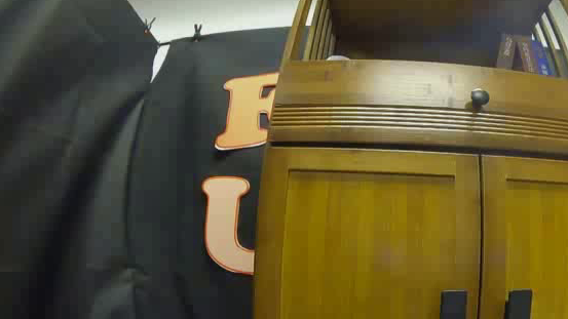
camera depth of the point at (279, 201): 41.4cm.
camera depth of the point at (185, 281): 98.8cm.
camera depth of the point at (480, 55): 78.9cm.
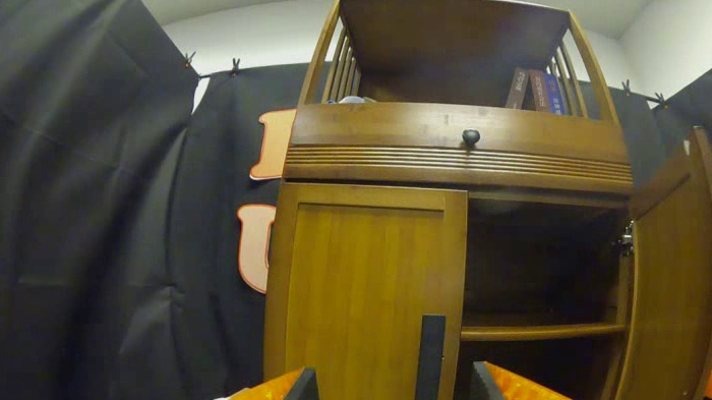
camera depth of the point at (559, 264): 66.6cm.
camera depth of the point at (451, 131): 47.9cm.
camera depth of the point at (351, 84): 85.9cm.
